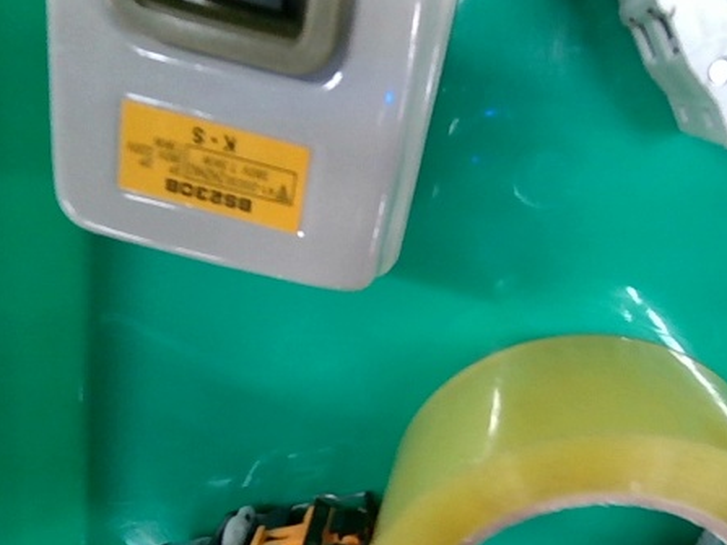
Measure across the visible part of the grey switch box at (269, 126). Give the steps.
Actual size ≈ 5.8 cm
Opposite edges: (52, 126), (426, 126)
Apparent size = 426 − 52 = 374 px
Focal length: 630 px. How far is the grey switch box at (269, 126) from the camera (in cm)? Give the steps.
Distance = focal length × actual size / apparent size = 630 × 5.8 / 374 = 9.8 cm
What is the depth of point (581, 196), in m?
0.145
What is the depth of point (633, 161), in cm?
14.1
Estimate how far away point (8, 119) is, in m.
0.128
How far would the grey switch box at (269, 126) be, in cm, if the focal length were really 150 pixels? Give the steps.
Distance = focal length × actual size / apparent size = 150 × 5.8 / 374 = 2.3 cm
